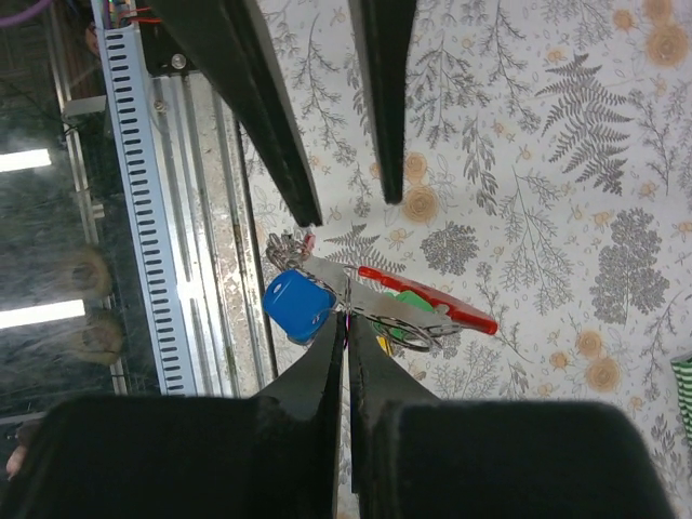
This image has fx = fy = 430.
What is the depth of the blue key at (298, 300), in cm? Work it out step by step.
Real span ≈ 2.1 cm
Edge pixels: (280, 326), (312, 283)
Span in pixels = sqrt((312 - 280)^2 + (326 - 283)^2) = 54 px
Distance from the camera = focal length * real span / span in pixels = 430 * 2.1 / 54 = 16.7 cm
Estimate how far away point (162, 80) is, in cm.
44.5
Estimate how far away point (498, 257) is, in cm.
46.6
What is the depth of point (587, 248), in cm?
46.7
